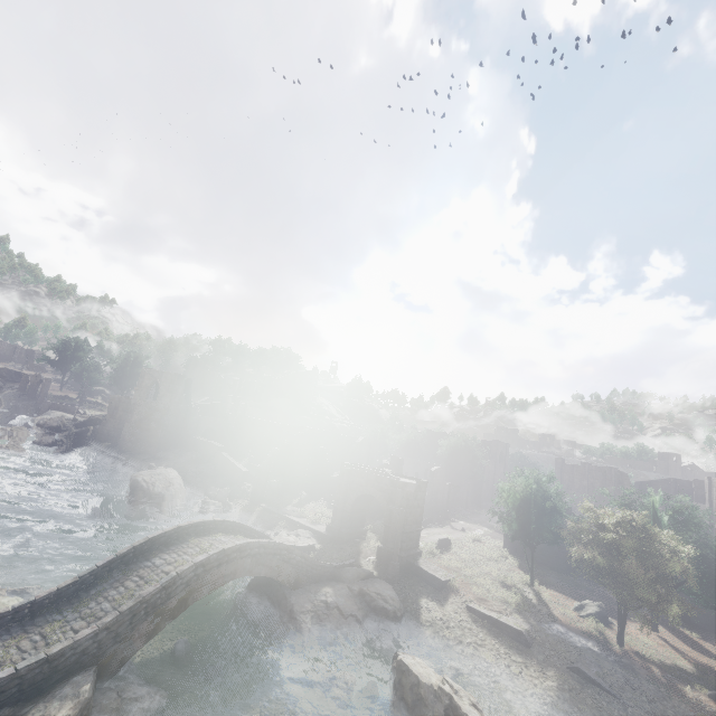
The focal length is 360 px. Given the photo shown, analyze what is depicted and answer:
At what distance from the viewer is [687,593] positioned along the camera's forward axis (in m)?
25.6

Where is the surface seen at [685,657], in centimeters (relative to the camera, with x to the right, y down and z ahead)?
(2091, 1912, 2288)

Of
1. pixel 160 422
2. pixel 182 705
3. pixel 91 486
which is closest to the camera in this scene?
pixel 182 705

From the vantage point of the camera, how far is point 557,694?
58.9ft

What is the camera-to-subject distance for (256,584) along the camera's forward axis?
2119 centimetres

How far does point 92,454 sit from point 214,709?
135ft

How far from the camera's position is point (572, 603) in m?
27.1

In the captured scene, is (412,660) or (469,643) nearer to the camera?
(412,660)

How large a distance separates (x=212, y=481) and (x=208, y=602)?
72.1ft

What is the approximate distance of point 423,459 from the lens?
3093 inches

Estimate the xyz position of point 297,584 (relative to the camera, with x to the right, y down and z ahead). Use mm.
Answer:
(-3510, 13042, 20609)

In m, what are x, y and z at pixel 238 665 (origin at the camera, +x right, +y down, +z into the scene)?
(-5.56, 14.34, 16.72)

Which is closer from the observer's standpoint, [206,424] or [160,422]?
[160,422]

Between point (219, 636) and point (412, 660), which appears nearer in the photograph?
point (412, 660)

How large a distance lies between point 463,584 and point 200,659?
59.7 ft

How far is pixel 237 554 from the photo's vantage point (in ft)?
57.1

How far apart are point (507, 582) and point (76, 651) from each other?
27.6 meters

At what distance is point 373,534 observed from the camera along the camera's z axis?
109 feet

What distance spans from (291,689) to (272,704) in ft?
4.37

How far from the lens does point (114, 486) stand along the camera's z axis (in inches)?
1515

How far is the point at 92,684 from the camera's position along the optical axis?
11.8 m

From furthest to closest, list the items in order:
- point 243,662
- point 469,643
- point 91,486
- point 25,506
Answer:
1. point 91,486
2. point 25,506
3. point 469,643
4. point 243,662

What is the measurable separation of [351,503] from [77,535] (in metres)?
20.8
